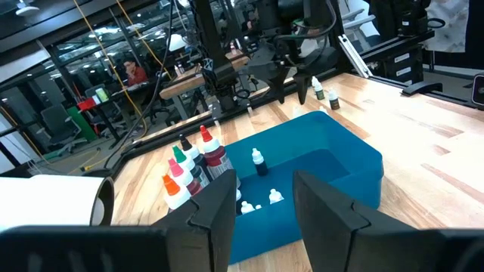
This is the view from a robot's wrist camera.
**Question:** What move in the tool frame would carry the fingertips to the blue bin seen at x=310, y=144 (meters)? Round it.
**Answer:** Right by 0.10 m, down by 0.10 m and forward by 0.30 m.

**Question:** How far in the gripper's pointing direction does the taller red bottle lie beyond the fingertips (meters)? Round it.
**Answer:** 0.23 m.

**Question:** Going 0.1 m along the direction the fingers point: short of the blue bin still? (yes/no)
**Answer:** Yes.

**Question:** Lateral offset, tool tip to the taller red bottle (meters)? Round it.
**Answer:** Left by 0.06 m.

